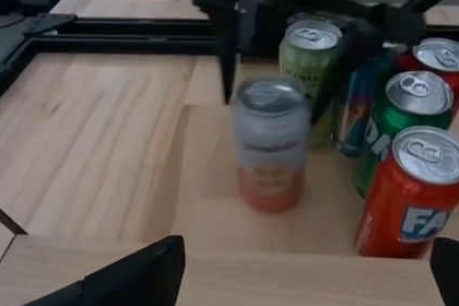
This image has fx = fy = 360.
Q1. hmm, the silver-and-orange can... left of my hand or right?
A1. left

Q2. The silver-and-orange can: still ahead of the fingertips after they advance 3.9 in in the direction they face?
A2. Yep.

